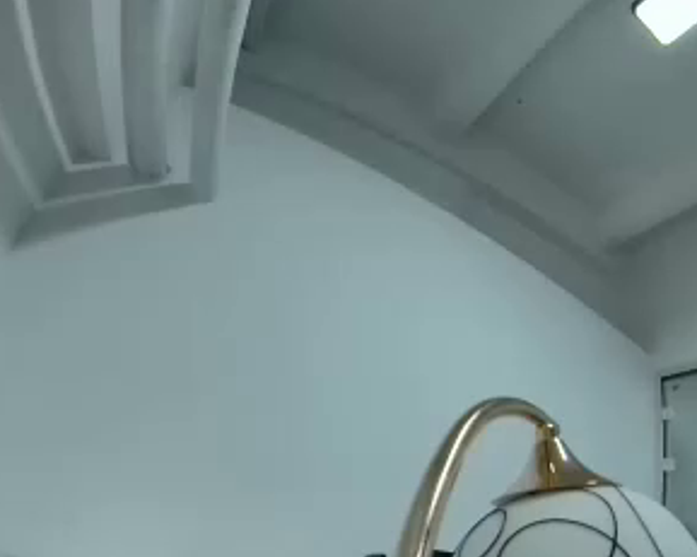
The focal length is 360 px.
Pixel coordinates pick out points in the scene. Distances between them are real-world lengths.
Pixel [454, 153] and pixel [418, 182] are 0.38 m apart.
The depth at pixel [454, 153] is 2.06 m.
Looking through the camera, pixel [418, 73] is about 2.02 m away.
Of pixel [182, 522] and pixel [416, 47], the shallower in depth is pixel [182, 522].
In camera coordinates, pixel [454, 290] has a depth of 1.45 m.
Measured from the camera, pixel [594, 300] is 2.08 m away.
